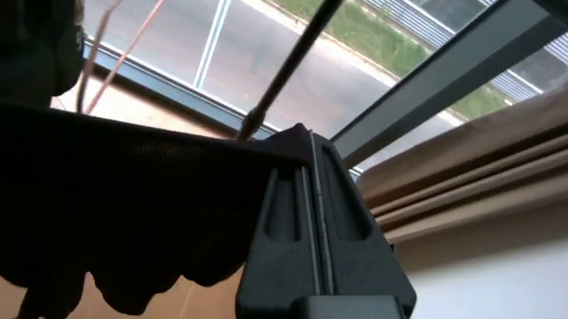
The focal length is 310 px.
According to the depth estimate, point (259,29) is 966 millimetres from the camera.
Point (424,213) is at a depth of 1108 millimetres.
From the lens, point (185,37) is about 1059 millimetres away.
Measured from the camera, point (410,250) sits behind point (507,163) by 433 millimetres.
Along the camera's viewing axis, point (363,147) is 1102 millimetres out.
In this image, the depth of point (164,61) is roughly 1182 millimetres.
